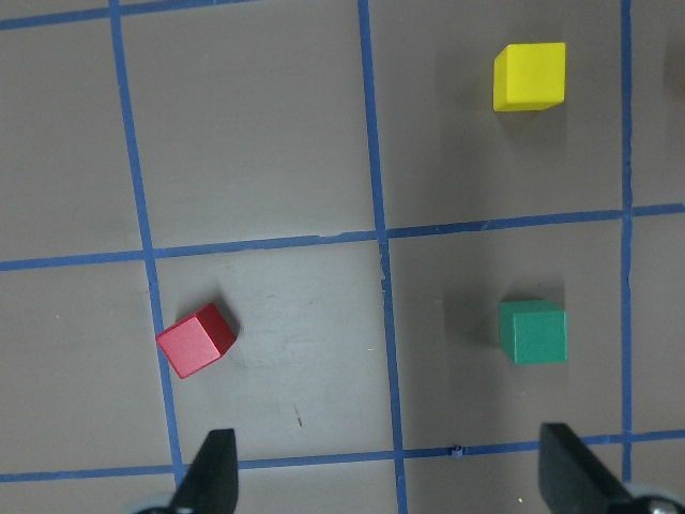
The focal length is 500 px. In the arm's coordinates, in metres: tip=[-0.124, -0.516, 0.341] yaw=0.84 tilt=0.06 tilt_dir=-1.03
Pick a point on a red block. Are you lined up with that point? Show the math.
Red block: pixel (200, 337)
Spot straight below the gripper: (363, 260)
Offset right in the image ≈ -0.156 m
Offset up in the image ≈ -0.066 m
Image right, in the arm's axes = (cos(yaw), sin(yaw)) = (cos(0.84), sin(0.84)) = (0.667, 0.745)
Image up, in the arm's axes = (-sin(yaw), cos(yaw)) = (-0.745, 0.667)
Move = offset right × image right + offset up × image up = -0.156 × (0.667, 0.745) + (-0.066) × (-0.745, 0.667) = (-0.055, -0.160) m
New position = tip + move = (-0.124, -0.516) + (-0.055, -0.160) = (-0.179, -0.676) m
Length of the move = √((-0.055)² + (-0.160)²) = 0.169 m
Lined up (within 0.02 m)? 0.169 ≥ 0.02, so no
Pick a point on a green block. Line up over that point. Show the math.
Green block: pixel (533, 323)
Spot straight below the gripper: (363, 260)
Offset right in the image ≈ 0.156 m
Offset up in the image ≈ -0.052 m
Image right, in the arm's axes = (cos(yaw), sin(yaw)) = (cos(0.84), sin(0.84)) = (0.667, 0.745)
Image up, in the arm's axes = (-sin(yaw), cos(yaw)) = (-0.745, 0.667)
Move = offset right × image right + offset up × image up = 0.156 × (0.667, 0.745) + (-0.052) × (-0.745, 0.667) = (0.143, 0.082) m
New position = tip + move = (-0.124, -0.516) + (0.143, 0.082) = (0.019, -0.434) m
Length of the move = √(0.143² + 0.082²) = 0.165 m
Lined up already (within 0.02 m)? 0.165 ≥ 0.02, so no
